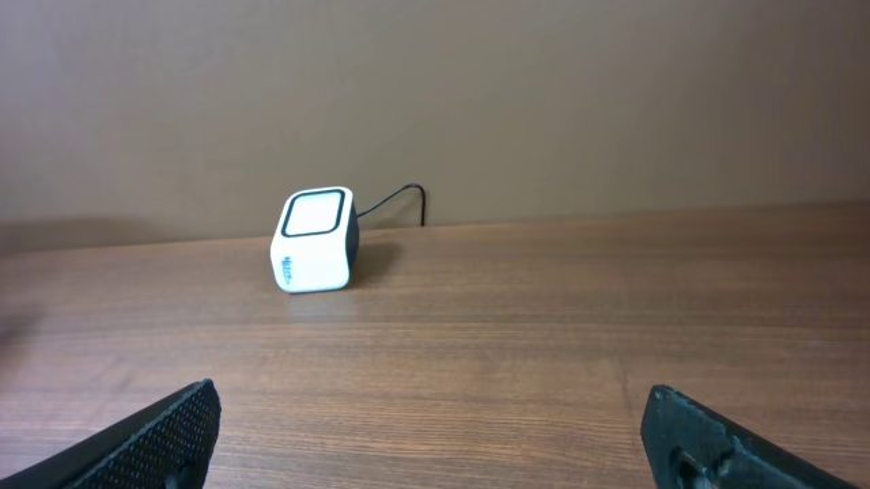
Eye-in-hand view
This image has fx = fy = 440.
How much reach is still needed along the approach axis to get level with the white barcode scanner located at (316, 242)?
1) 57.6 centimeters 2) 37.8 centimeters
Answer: 2
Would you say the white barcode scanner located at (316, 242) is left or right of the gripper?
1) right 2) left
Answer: 2
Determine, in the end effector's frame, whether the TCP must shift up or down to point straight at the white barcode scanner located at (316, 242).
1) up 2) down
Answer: 2
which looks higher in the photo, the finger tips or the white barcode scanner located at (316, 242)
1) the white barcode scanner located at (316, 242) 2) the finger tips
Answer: 1
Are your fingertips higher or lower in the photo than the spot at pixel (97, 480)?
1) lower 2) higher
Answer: 2
